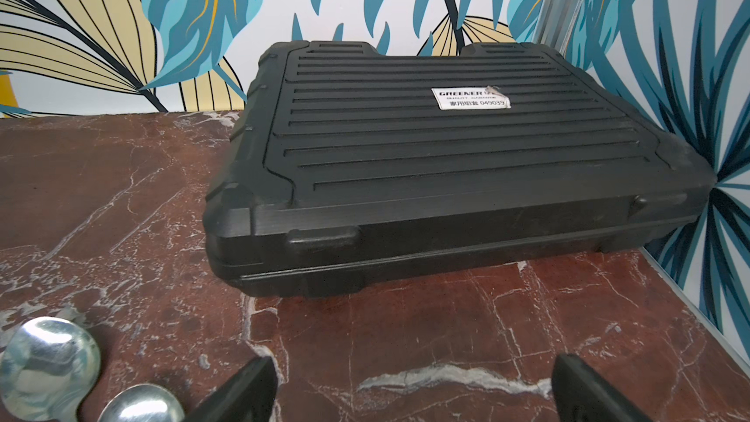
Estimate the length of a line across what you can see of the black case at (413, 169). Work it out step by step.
Actual size ≈ 34.6 cm
Edge pixels: (223, 167), (714, 173)
Apparent size = √((714 − 223)² + (173 − 167)²) = 491 px
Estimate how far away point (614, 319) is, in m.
0.216
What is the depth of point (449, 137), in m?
0.225
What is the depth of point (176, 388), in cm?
16.8
